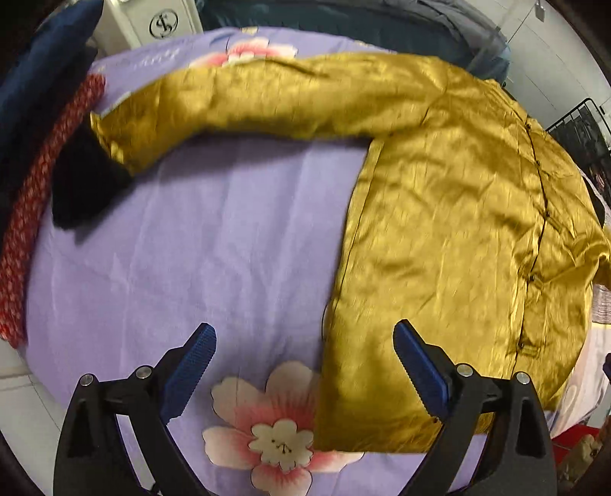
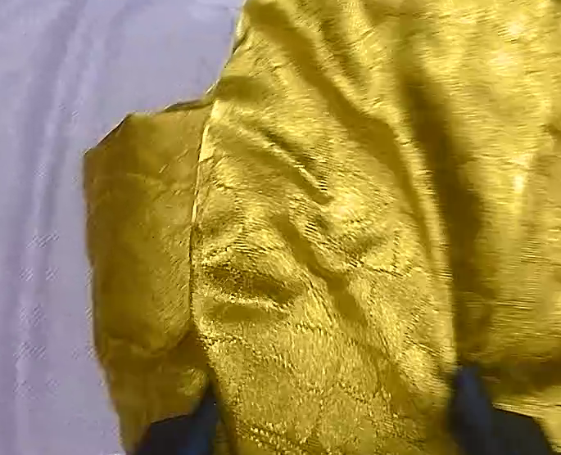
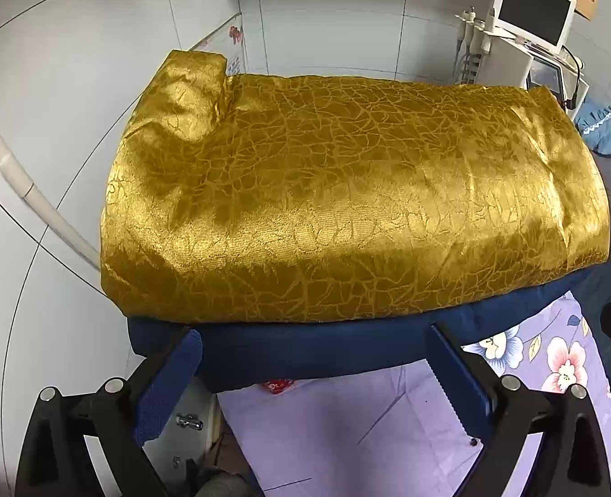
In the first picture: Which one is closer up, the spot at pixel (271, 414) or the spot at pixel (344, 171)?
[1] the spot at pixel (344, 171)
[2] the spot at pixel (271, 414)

[2] the spot at pixel (271, 414)

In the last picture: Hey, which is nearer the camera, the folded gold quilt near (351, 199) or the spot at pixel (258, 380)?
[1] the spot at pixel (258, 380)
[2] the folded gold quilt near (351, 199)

[2] the folded gold quilt near (351, 199)

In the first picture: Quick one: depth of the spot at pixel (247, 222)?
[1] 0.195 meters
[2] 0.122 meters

[1] 0.195 meters

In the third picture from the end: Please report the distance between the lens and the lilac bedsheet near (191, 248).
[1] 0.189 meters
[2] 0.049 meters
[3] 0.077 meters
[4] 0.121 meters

[1] 0.189 meters

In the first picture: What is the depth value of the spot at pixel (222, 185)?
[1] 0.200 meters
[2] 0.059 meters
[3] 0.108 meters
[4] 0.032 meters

[1] 0.200 meters

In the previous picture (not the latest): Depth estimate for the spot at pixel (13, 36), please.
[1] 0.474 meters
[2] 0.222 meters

[2] 0.222 meters

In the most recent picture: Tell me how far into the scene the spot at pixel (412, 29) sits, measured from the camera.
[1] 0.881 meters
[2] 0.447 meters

[1] 0.881 meters

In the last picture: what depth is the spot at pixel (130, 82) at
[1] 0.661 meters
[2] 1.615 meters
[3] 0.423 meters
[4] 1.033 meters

[3] 0.423 meters

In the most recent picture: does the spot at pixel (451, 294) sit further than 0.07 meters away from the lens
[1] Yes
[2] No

[1] Yes

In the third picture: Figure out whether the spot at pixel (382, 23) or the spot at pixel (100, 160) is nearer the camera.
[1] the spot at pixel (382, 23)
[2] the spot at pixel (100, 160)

[2] the spot at pixel (100, 160)

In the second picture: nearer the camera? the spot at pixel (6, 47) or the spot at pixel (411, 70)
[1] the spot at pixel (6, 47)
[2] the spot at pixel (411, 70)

[2] the spot at pixel (411, 70)

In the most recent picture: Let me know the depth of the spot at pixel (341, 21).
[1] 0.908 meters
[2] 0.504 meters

[1] 0.908 meters

